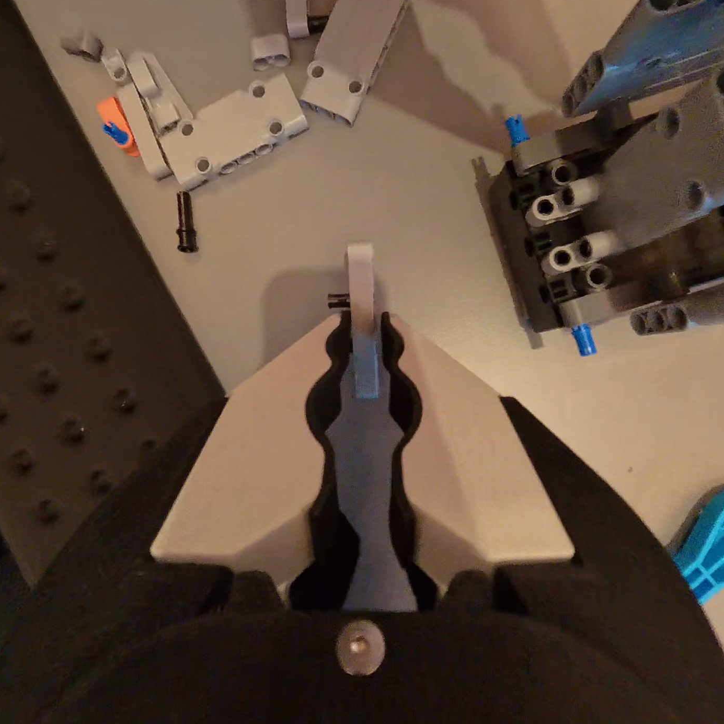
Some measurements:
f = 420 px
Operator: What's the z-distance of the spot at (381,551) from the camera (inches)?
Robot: roughly 7 inches
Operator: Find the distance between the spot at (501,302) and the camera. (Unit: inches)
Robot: roughly 6 inches
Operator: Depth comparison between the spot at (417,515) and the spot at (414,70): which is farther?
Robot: the spot at (414,70)
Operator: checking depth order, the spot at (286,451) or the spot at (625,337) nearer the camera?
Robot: the spot at (286,451)
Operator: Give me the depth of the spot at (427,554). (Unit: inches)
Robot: roughly 3 inches
